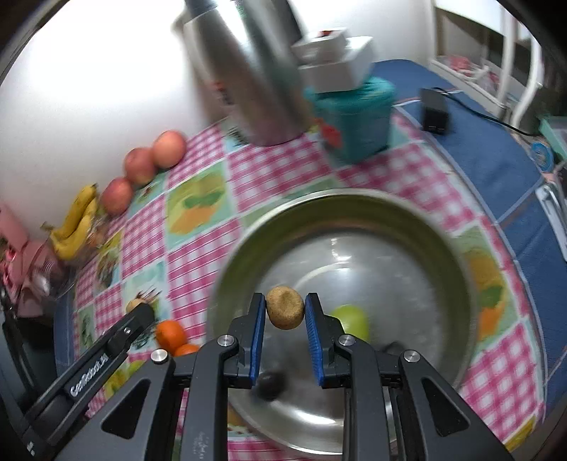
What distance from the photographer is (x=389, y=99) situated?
0.525 feet

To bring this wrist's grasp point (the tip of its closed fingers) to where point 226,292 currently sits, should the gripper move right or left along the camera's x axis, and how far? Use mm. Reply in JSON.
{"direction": "left", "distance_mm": 54}

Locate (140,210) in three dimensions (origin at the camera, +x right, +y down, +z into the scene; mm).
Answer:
(-268, -64, 345)

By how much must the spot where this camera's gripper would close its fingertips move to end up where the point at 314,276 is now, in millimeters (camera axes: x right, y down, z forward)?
(29, -6, 74)

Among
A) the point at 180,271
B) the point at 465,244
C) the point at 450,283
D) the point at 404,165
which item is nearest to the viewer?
the point at 450,283

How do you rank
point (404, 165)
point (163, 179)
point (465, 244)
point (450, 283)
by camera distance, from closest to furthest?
point (450, 283), point (465, 244), point (404, 165), point (163, 179)

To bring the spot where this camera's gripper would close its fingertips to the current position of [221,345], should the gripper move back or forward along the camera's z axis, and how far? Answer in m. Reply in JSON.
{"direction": "back", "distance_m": 0.056}

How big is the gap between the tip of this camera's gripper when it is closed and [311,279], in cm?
7.8

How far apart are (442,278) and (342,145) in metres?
0.170

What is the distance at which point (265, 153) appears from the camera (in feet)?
0.941

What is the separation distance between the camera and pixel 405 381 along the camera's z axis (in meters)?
0.051

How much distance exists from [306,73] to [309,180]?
0.406ft

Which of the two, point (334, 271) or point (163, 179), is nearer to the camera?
point (334, 271)

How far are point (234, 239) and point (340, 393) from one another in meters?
0.197

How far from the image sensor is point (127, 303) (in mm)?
275

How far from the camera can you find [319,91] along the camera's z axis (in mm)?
167

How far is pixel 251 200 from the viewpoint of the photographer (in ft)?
0.851

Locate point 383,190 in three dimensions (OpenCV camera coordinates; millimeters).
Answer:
(109, -57, 212)

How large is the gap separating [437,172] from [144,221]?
1.467ft

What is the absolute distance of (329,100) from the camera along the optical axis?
17.1cm

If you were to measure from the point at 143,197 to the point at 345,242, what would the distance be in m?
0.384

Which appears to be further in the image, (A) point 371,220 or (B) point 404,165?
(B) point 404,165

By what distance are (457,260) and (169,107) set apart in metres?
0.488

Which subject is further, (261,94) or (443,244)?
(261,94)

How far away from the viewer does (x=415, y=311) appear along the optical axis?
6.23 inches

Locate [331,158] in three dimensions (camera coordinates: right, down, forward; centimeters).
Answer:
(6.1, -10.6, 24.9)

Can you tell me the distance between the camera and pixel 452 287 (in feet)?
0.456
